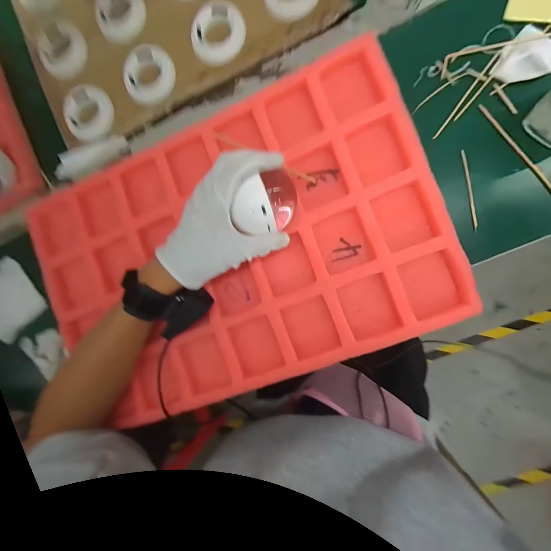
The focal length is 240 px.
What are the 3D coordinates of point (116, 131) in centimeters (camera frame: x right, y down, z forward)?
(-21.5, -19.5, 32.7)

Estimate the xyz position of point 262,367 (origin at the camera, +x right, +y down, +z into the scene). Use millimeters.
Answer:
(-15, 109, 289)

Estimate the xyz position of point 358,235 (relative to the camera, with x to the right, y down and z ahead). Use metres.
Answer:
(0.096, -0.046, 0.282)

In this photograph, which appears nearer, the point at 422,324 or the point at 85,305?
the point at 422,324

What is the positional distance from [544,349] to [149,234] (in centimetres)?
137.9

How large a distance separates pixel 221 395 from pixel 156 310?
12.8 centimetres

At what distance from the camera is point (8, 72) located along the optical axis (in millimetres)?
375

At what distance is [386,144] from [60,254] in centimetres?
40.7

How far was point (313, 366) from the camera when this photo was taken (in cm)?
28.3

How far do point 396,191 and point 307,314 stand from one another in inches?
6.66

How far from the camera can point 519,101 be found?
0.270 metres

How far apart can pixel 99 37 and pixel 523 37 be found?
20.90 inches

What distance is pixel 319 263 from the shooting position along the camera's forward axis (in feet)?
0.925

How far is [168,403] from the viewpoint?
0.987ft

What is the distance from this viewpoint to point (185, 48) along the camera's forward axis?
0.329m

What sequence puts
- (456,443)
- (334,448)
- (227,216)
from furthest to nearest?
(456,443), (334,448), (227,216)

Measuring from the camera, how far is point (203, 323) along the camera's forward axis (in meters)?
0.294

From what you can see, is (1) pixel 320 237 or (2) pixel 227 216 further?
(1) pixel 320 237

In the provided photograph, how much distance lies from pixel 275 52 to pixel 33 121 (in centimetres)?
39.3

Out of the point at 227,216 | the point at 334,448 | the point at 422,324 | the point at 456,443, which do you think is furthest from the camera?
the point at 456,443

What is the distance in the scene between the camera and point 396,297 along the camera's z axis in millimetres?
267

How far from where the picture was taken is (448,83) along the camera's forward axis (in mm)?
281

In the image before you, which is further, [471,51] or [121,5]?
[121,5]
